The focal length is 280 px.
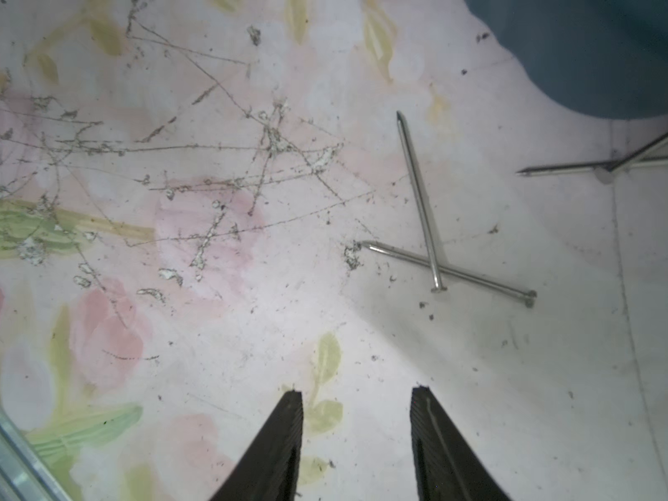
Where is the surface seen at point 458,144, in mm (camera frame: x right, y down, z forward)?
(53, -42, 114)

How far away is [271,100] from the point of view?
0.139 metres

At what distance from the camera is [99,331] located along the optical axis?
19.5 centimetres

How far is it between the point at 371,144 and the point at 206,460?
0.640ft

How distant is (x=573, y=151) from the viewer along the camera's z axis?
3.98 inches

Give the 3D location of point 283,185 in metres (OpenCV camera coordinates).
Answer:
(-0.025, -0.031, 0.142)

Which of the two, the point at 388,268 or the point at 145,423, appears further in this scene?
the point at 145,423

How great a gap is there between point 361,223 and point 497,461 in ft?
0.386

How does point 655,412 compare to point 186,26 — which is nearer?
point 655,412

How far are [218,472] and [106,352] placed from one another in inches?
4.02

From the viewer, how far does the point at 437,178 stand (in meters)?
0.118

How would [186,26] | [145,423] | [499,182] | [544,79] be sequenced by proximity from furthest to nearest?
[145,423], [186,26], [499,182], [544,79]

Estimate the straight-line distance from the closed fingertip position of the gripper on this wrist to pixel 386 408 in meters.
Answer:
0.051

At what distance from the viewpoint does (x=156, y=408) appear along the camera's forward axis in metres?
0.186

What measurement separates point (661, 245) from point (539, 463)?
0.316ft

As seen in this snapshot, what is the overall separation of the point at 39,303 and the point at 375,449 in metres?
0.243

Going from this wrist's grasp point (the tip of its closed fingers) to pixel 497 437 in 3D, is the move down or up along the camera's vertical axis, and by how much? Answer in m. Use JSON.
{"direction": "down", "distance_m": 0.029}

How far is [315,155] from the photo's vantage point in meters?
0.135

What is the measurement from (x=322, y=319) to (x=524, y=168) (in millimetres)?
109

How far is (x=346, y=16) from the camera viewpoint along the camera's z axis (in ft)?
0.405

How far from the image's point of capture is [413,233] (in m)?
0.124

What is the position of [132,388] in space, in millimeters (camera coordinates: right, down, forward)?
(-128, 82, 191)

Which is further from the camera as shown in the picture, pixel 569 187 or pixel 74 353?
pixel 74 353

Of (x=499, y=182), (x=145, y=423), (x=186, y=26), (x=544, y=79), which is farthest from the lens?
(x=145, y=423)

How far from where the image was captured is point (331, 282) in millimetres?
139

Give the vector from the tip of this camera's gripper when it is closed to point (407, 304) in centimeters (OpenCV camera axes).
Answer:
(2.7, -2.5, 3.3)

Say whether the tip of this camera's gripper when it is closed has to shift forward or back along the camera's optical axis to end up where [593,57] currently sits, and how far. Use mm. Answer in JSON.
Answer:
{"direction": "back", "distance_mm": 33}
